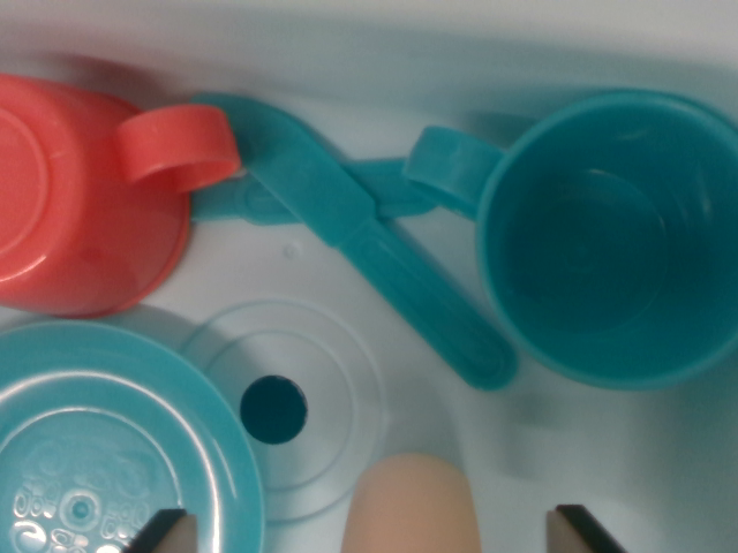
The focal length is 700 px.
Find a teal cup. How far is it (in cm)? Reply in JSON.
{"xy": [605, 213], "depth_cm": 17.5}
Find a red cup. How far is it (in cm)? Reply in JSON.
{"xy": [98, 173], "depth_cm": 14.5}
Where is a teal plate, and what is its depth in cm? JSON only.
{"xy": [117, 432], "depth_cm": 18.2}
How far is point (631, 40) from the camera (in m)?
0.123
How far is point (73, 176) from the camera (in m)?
0.142
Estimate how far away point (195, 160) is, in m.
0.154
